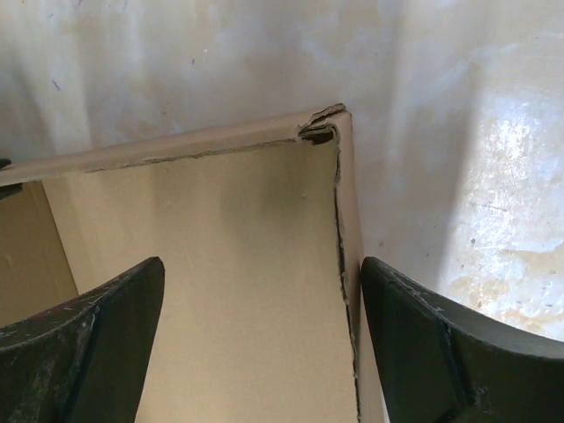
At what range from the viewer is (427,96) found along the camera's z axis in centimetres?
14.4

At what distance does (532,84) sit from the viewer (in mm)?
133

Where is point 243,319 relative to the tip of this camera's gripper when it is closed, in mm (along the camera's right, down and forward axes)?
(-13, 35, 51)

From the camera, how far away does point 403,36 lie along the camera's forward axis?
0.462 ft

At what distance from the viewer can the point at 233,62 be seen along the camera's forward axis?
163 millimetres

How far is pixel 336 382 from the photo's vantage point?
19.2cm

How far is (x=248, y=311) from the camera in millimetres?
197

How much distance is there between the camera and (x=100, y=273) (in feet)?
0.736

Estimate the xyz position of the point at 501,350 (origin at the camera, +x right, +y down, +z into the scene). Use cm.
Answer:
(3.8, 2.4, 6.6)

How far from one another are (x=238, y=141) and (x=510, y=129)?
10.4 cm

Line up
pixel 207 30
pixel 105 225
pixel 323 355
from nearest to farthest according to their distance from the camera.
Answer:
pixel 207 30 < pixel 323 355 < pixel 105 225

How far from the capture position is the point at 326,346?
188 millimetres

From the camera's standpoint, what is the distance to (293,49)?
0.506ft

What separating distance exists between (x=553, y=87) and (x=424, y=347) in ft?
0.339

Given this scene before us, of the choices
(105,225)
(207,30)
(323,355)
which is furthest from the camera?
(105,225)

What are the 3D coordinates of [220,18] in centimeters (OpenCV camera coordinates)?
(-2.6, -8.1, 16.0)

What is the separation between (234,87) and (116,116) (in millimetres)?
67

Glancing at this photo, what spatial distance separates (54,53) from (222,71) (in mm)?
96

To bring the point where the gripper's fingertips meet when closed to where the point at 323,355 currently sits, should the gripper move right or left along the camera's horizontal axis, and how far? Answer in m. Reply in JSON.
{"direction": "right", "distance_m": 0.028}

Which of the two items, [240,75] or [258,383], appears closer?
[240,75]

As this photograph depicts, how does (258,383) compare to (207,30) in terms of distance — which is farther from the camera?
(258,383)

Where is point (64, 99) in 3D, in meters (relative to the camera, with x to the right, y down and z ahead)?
(-0.115, -0.059, 0.197)

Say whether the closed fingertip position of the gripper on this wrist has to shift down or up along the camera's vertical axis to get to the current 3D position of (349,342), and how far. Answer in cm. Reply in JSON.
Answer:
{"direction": "down", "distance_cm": 4.1}

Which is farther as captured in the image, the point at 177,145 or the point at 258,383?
the point at 258,383

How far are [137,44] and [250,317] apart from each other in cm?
14.4

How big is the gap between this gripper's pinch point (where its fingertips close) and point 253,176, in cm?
4.6

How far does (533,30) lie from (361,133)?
6.5 cm
